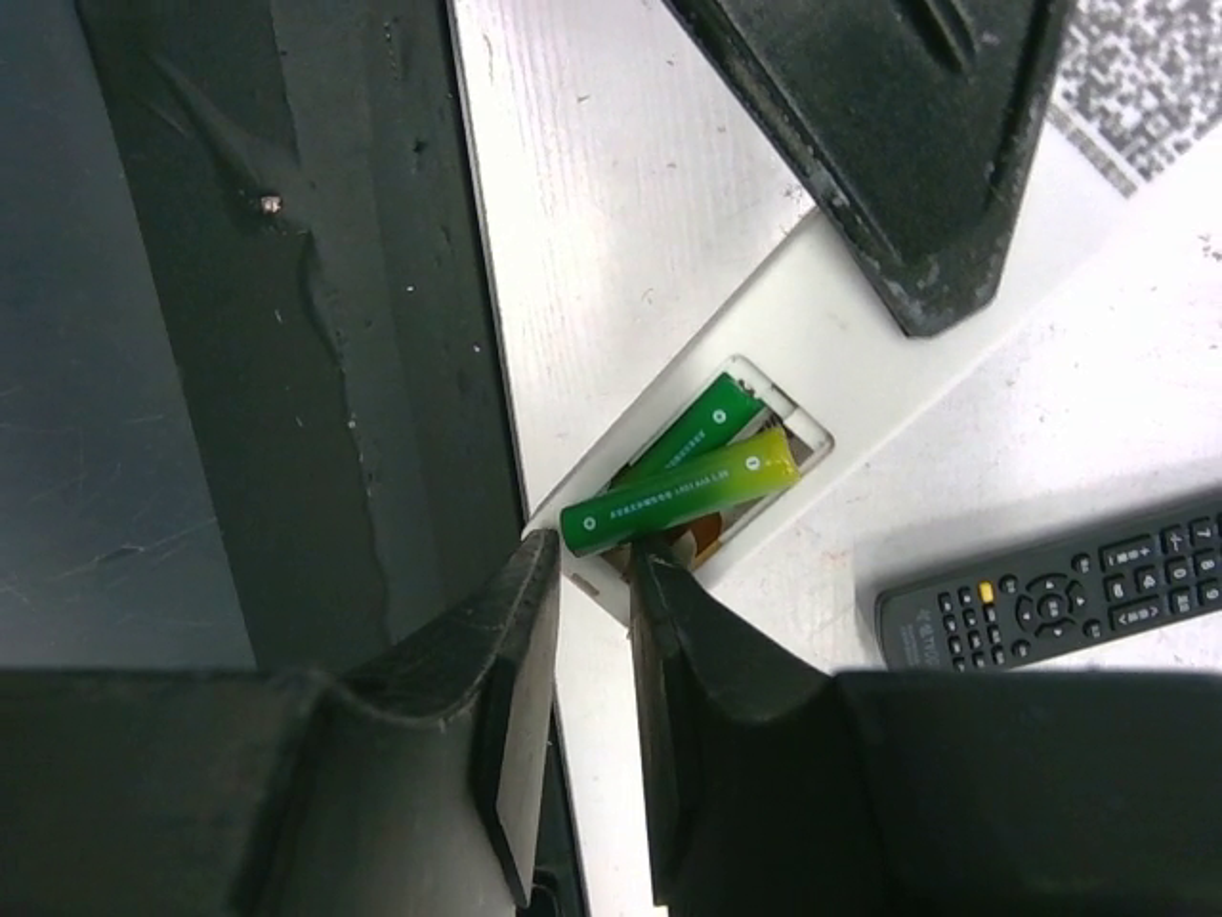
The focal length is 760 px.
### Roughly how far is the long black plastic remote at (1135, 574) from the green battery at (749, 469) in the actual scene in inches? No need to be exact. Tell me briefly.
~9 in

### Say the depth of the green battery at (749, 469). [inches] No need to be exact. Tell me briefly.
Roughly 5 in.

